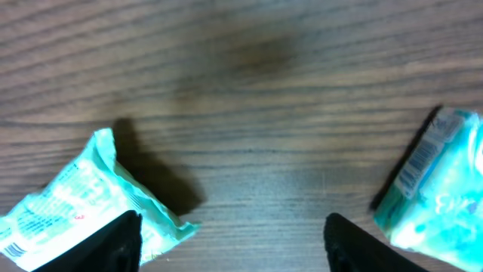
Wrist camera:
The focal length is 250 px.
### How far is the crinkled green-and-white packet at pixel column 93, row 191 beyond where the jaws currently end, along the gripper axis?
3.1 cm

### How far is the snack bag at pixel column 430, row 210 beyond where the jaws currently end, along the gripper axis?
2.2 cm

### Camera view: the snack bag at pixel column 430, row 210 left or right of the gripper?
right

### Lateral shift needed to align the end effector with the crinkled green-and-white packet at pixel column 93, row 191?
left 7.6 cm

